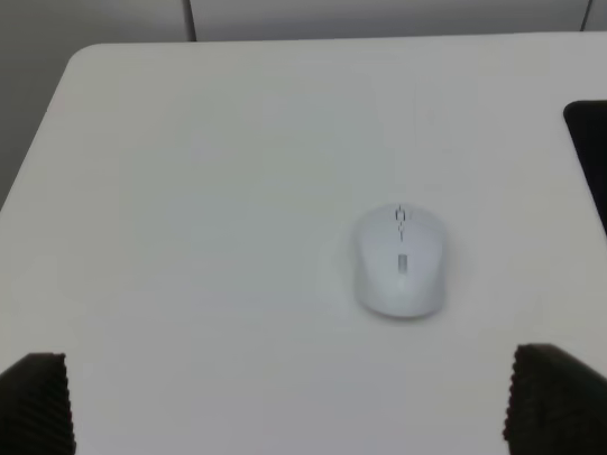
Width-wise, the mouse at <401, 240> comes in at 57 mm.
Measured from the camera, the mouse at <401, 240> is 461 mm away.
